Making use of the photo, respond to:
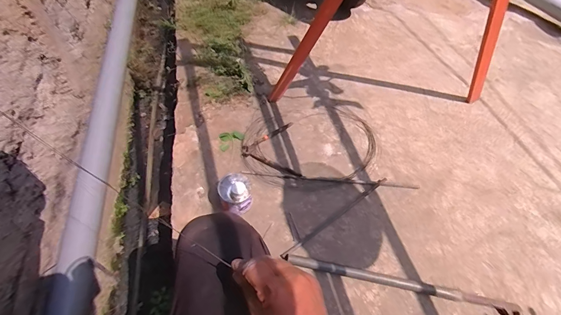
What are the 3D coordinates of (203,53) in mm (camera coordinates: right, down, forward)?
(-315, -425, 1316)

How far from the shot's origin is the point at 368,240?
3.107 ft

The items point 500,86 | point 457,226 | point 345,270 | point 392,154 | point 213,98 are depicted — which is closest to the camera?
point 345,270

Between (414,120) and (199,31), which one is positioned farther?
(199,31)

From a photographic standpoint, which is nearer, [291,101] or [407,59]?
[291,101]

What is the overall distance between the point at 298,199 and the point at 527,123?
0.969 m

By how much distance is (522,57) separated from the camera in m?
1.454

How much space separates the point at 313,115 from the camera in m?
1.189

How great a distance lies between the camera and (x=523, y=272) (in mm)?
908

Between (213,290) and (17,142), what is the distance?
0.640m

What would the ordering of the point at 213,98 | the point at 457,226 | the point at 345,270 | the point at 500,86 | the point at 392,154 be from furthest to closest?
1. the point at 500,86
2. the point at 213,98
3. the point at 392,154
4. the point at 457,226
5. the point at 345,270

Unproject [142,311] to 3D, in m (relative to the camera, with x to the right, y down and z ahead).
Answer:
(-0.419, 0.467, 0.974)

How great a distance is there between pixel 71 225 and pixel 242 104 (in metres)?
0.661

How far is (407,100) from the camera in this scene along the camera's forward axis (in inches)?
48.96

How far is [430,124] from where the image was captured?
119.2 centimetres

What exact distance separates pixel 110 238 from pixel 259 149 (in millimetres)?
540

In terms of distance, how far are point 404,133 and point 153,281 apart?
0.988m

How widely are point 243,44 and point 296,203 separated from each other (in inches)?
28.79

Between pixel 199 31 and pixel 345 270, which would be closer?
pixel 345 270

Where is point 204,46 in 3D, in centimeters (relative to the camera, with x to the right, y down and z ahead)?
(-32.6, -47.4, 137.5)

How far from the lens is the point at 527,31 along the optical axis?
5.119ft

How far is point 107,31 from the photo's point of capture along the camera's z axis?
1.346 meters

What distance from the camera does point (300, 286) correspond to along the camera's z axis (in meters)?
0.343
